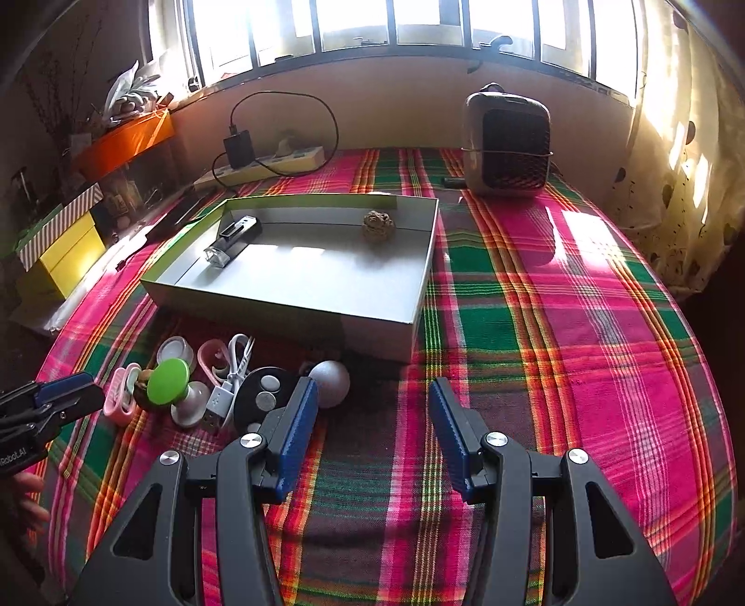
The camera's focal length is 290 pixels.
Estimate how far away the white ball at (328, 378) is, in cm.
15.1
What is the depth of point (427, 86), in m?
0.400
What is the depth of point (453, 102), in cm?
41.4
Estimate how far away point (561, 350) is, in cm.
15.8
